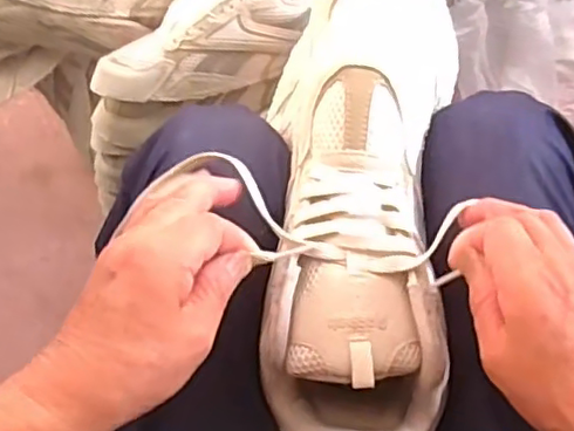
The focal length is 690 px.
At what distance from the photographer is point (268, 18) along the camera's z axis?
635 millimetres

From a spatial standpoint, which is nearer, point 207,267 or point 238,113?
point 207,267

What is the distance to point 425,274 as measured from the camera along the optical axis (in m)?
0.358

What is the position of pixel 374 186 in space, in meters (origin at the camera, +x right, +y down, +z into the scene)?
(0.048, -0.016, 0.370)

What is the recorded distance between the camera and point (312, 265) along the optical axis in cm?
36.3

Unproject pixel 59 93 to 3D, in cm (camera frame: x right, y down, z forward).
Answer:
(-26.1, -14.4, 84.3)

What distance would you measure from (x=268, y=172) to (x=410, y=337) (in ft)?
0.418

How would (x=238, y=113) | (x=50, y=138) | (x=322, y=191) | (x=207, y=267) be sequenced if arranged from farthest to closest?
(x=50, y=138) → (x=238, y=113) → (x=322, y=191) → (x=207, y=267)

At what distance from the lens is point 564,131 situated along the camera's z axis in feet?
1.338

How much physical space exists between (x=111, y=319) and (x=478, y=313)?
0.159m

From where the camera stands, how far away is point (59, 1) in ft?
2.300

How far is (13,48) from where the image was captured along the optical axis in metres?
0.794

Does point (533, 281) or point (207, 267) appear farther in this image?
point (207, 267)

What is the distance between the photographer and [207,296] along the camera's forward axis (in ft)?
1.075

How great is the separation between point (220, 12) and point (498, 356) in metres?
0.439

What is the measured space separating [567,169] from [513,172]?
0.040 m

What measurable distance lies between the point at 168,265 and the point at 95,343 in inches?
1.64

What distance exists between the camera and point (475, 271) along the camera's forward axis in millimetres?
323

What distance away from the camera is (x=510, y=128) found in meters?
0.390

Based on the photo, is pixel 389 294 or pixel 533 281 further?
pixel 389 294

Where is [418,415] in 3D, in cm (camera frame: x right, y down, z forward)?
(7.2, 10.7, 37.2)

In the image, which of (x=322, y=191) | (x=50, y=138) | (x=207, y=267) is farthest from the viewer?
(x=50, y=138)

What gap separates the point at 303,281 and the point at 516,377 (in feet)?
0.397
